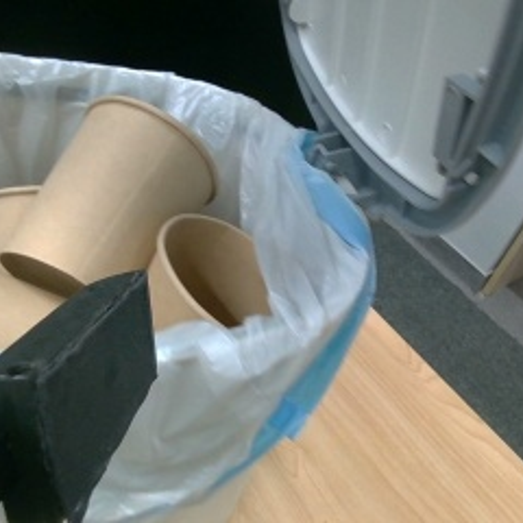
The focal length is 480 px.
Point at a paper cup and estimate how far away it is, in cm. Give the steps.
Position in the image: (131, 177)
Edge pixels: (63, 295), (172, 118)
Apparent size = sqrt((172 - 63)^2 + (295 - 118)^2) = 208 px
Actual size ≈ 8.8 cm
Depth = focal length * actual size / apparent size = 480 * 8.8 / 208 = 20.3 cm
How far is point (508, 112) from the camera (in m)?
0.118
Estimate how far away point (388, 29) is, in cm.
17.3
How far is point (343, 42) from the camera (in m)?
0.210
